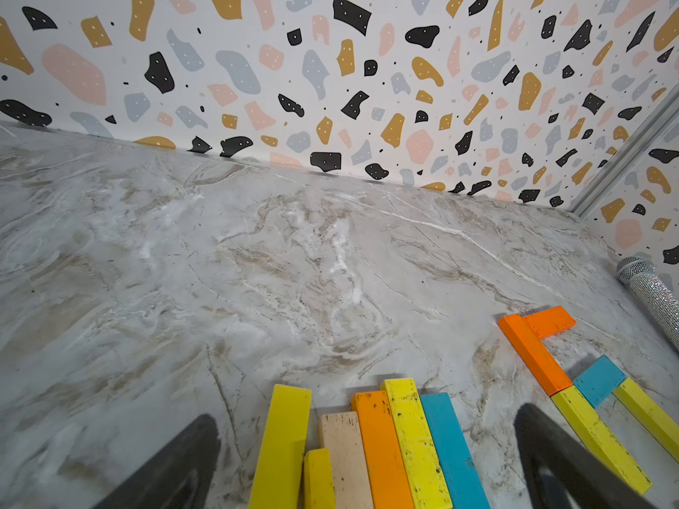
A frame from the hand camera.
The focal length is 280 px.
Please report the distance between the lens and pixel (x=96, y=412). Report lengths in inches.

7.8 in

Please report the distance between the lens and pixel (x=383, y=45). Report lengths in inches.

16.4 in

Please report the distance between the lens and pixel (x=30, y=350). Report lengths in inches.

8.4 in

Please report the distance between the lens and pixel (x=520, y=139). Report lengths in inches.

22.0 in

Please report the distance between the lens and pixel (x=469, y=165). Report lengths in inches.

22.7 in

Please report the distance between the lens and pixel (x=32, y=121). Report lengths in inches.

15.9 in

